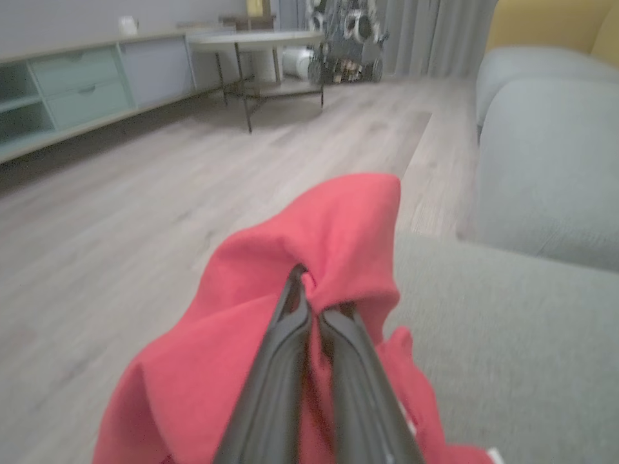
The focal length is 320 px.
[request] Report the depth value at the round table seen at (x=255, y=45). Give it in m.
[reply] around 1.632 m
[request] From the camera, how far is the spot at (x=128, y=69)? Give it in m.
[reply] around 1.700 m
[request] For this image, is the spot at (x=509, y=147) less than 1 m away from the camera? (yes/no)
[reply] yes
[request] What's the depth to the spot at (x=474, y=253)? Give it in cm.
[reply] around 31.6 cm
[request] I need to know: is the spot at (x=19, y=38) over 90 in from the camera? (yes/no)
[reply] no
